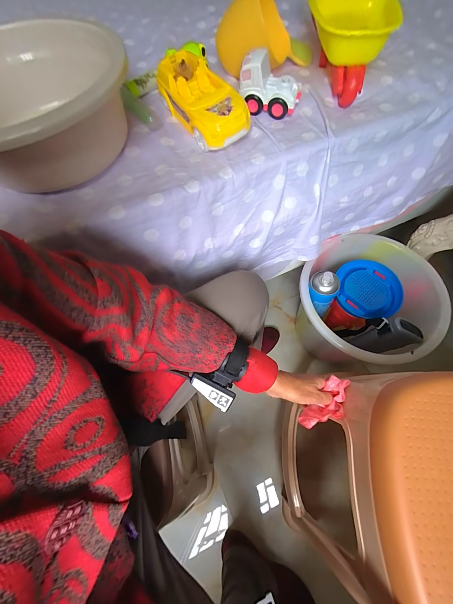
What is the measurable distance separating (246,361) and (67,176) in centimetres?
34.3

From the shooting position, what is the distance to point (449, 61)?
37.4cm

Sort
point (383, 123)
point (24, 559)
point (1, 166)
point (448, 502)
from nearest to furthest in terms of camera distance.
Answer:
point (24, 559), point (448, 502), point (1, 166), point (383, 123)

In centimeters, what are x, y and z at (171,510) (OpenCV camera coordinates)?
(-9.5, 36.9, 42.2)

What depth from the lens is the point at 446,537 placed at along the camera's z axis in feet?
0.694

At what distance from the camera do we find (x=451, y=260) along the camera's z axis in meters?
0.781

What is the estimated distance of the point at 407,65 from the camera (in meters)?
0.382

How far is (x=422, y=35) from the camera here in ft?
1.308

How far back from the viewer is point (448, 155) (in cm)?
43.9

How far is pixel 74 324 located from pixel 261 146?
35.0cm

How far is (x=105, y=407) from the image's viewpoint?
223 mm

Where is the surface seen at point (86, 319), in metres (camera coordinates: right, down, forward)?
(-0.127, 0.016, 0.217)

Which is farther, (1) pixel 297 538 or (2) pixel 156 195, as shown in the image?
(1) pixel 297 538

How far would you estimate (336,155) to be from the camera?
0.372m

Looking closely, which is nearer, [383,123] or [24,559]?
[24,559]

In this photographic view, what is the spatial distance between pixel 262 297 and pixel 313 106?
1.077ft

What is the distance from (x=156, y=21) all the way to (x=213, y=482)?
1.037 metres

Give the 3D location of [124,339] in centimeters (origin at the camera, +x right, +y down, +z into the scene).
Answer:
(-10.7, 3.9, 24.9)

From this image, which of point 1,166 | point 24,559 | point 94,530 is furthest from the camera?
point 1,166

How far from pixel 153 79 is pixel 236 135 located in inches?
8.18

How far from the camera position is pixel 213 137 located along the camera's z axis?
33.5 centimetres

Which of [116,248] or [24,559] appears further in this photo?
[116,248]

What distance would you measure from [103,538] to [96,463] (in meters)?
0.065
